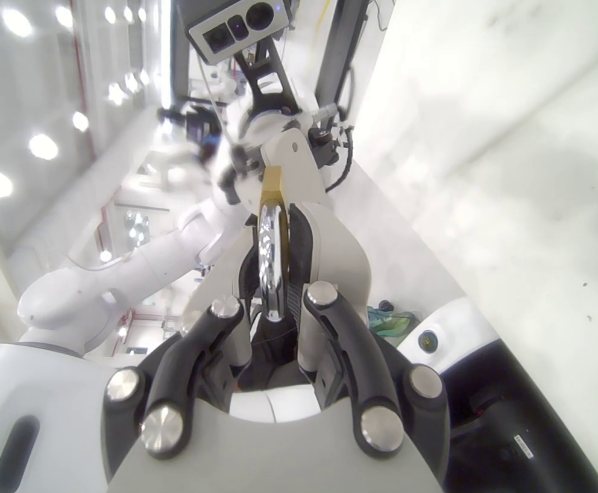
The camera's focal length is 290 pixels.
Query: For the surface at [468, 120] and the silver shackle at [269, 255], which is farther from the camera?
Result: the surface at [468, 120]
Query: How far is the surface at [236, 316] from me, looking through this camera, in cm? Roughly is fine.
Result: 8 cm
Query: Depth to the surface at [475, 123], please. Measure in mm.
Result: 279 mm
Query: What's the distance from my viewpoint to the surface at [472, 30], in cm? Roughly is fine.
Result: 28 cm
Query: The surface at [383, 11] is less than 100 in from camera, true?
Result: yep
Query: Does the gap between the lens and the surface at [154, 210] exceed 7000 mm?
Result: nope
